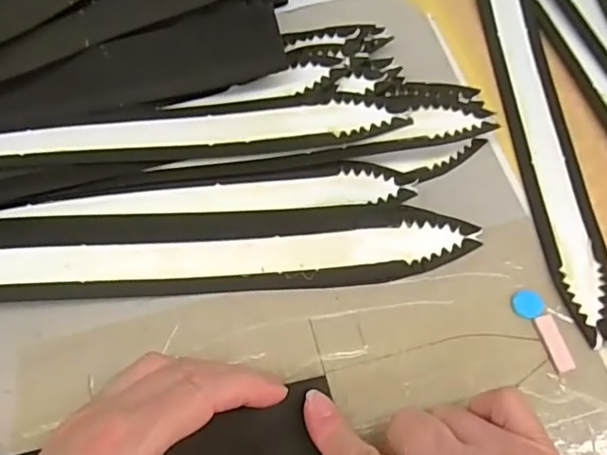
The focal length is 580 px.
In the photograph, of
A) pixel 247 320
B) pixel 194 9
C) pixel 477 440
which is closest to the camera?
pixel 477 440

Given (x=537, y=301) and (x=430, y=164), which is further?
(x=430, y=164)

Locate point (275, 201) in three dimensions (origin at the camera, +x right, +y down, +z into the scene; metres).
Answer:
(-0.016, -0.014, 0.322)

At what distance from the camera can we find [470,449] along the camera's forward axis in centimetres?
22.9

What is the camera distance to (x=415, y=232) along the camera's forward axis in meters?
0.312

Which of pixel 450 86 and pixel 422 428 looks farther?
pixel 450 86

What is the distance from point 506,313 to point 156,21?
0.255 meters

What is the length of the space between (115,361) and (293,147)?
0.478 feet

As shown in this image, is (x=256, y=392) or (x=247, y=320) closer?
(x=256, y=392)

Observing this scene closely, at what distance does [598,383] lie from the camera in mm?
289

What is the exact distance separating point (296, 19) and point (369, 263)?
0.177 meters

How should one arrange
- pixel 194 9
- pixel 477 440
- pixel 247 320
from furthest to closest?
pixel 194 9 → pixel 247 320 → pixel 477 440

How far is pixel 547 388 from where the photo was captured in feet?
0.946

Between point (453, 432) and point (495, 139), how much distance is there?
0.188 metres

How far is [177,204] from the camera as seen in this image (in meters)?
0.315

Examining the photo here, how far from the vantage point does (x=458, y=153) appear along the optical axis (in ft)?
1.132

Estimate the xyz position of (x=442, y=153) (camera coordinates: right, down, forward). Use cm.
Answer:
(8.3, -4.4, 34.3)

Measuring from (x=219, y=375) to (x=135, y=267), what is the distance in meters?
0.086

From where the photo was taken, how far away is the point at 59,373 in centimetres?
28.8

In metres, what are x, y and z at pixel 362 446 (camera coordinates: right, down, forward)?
(0.025, 0.094, 0.249)

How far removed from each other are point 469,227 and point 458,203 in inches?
0.88

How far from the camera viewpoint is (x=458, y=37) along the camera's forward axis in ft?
1.280

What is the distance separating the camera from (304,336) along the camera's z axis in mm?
300
